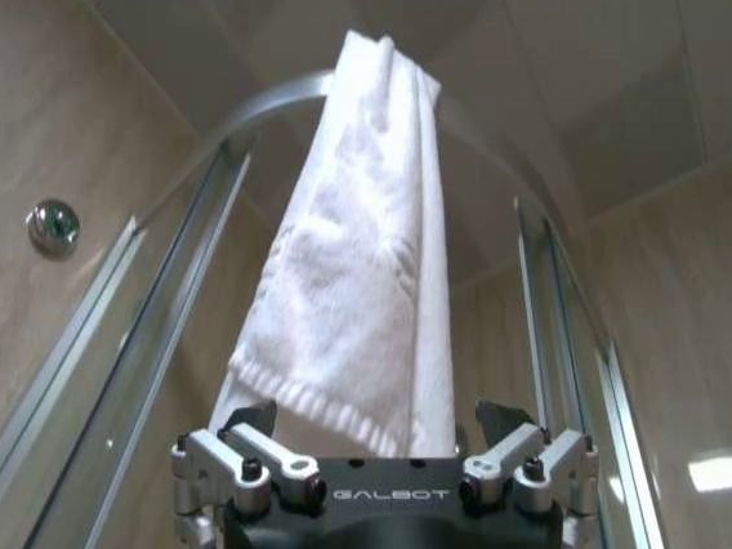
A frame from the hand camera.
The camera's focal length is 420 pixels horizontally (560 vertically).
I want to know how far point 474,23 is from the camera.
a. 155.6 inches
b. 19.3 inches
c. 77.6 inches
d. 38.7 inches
d
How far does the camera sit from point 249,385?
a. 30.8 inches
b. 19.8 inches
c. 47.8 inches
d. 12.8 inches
d
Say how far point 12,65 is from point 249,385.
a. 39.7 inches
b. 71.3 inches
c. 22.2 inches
a
